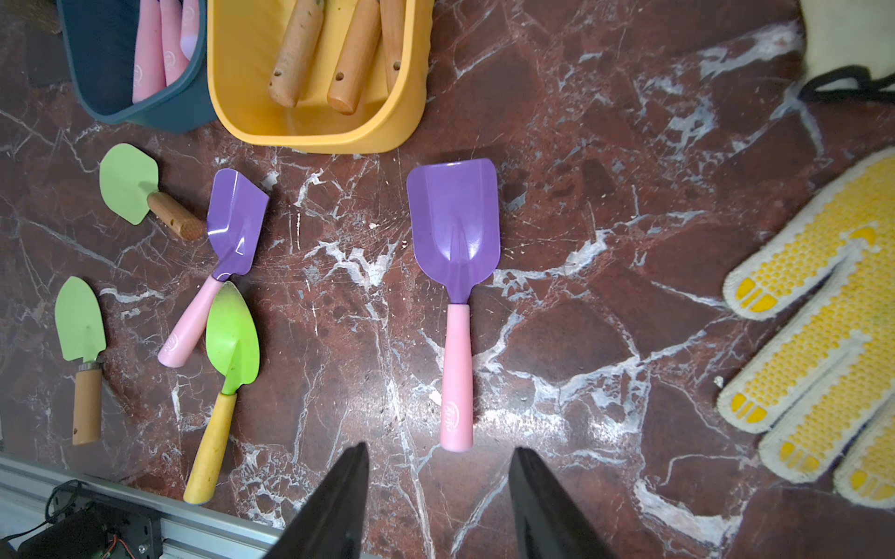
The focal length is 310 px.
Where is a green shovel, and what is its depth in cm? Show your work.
Position in the image: (231, 336)
Edge pixels: (212, 495), (240, 294)
Apparent size = √((240 - 212)² + (495 - 294)²) = 203 px
Physical size ≈ 19.9 cm
Distance from the camera = focal length · physical size / apparent size = 310 · 19.9 / 203 = 30.4 cm
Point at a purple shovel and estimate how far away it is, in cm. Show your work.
Position in the image: (237, 204)
Edge pixels: (191, 351), (246, 179)
Apparent size = √((246 - 191)² + (351 - 179)²) = 181 px
Physical size ≈ 18.1 cm
Distance from the camera = focal length · physical size / apparent size = 310 · 18.1 / 181 = 31.0 cm
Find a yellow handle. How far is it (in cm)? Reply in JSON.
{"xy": [209, 457], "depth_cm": 31.7}
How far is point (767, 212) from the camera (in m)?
0.20
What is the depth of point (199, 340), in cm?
34.9
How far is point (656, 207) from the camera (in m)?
0.21
